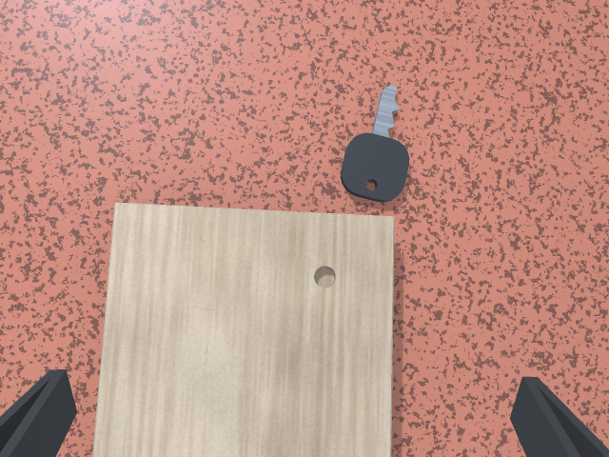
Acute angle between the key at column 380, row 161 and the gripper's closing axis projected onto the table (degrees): 77 degrees
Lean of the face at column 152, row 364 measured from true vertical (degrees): 90 degrees
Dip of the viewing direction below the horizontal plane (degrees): 81 degrees
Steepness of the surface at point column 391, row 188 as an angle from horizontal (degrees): 0 degrees
